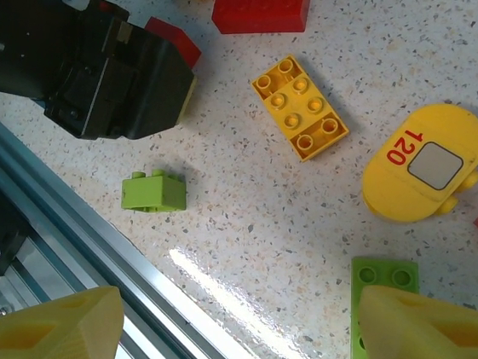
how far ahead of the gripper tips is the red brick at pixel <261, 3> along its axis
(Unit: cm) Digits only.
18
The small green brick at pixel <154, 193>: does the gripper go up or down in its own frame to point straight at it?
down
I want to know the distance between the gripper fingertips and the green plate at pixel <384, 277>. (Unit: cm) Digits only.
11
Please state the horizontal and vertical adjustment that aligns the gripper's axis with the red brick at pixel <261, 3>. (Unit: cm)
right: 2 and up: 8
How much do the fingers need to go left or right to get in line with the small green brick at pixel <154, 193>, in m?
left: 0.05
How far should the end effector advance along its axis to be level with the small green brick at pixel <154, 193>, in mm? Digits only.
116
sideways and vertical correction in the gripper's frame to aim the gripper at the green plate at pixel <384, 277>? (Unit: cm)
right: 7 and down: 5
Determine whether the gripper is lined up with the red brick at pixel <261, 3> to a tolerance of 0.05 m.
no
